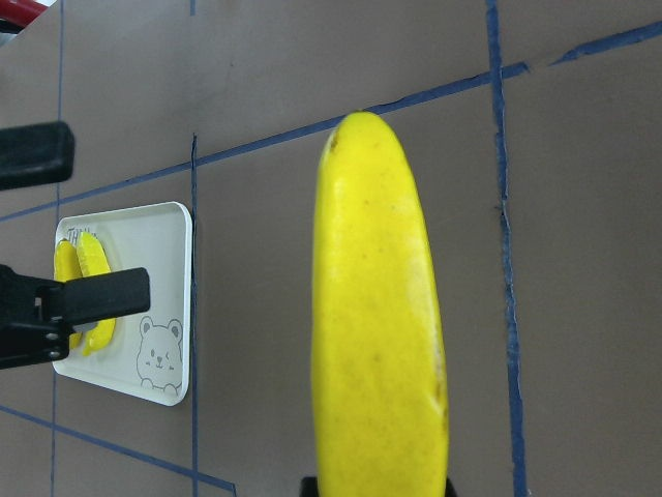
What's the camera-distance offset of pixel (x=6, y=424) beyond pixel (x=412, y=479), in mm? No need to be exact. Roughly 852 mm
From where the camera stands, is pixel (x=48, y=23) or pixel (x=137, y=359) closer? Pixel (x=137, y=359)
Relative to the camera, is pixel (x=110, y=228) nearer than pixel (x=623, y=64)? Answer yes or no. No
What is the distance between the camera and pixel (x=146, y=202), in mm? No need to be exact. Roughly 697 mm
